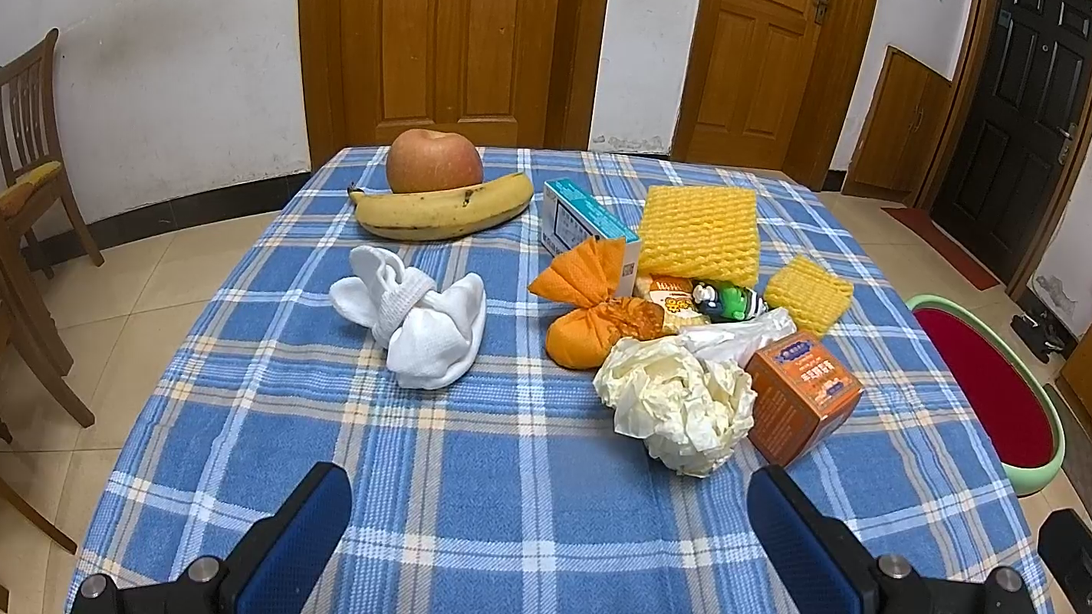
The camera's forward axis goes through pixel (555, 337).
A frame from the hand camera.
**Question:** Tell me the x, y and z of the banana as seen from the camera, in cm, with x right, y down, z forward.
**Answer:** -7.1, -8.2, 31.4

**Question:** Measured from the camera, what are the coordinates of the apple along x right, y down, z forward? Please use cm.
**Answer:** -9.5, -12.8, 32.3

